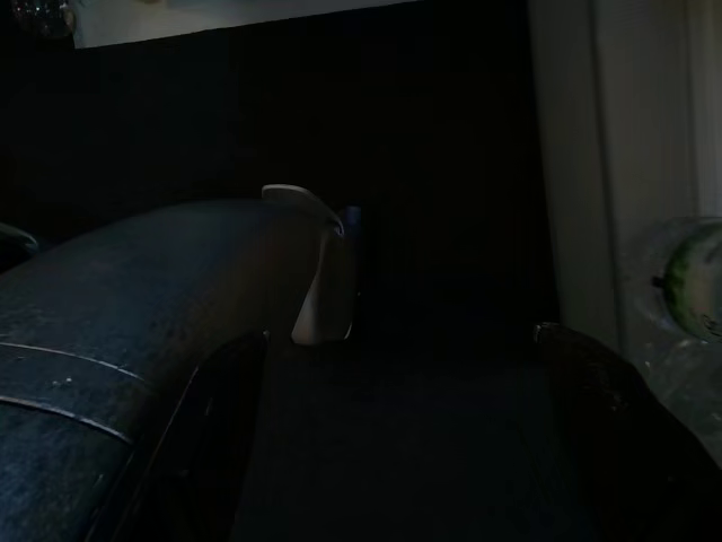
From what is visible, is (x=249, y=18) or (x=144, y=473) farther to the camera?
(x=249, y=18)

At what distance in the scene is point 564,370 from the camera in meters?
0.093

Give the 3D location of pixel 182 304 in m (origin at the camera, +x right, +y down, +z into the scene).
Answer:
(-0.046, 0.010, 0.117)

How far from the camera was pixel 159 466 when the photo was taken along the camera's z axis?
6.4cm

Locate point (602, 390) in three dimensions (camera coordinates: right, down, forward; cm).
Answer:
(4.3, 2.2, 8.0)

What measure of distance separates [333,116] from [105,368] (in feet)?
1.708

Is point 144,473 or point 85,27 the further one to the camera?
point 85,27

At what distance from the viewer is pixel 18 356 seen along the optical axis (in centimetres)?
9.7

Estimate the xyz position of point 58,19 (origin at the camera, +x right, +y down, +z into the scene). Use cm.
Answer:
(-39.2, -31.9, 59.4)

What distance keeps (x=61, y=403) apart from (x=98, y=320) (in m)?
0.025

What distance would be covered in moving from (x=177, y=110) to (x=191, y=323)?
1.856ft

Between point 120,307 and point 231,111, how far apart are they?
0.532 m

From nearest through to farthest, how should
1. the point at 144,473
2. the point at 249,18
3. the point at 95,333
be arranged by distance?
the point at 144,473, the point at 95,333, the point at 249,18

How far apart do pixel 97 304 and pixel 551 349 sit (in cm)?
10.6

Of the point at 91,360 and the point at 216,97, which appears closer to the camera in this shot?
the point at 91,360

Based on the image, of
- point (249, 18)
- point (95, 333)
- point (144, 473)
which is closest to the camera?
point (144, 473)

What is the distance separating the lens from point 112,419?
85 mm

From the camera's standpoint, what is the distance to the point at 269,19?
0.565 meters

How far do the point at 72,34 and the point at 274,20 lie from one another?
27.1 cm

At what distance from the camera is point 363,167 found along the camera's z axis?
0.573m

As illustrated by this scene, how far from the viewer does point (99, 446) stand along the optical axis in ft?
0.269

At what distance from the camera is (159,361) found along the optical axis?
9.8cm

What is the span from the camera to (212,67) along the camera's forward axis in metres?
0.582
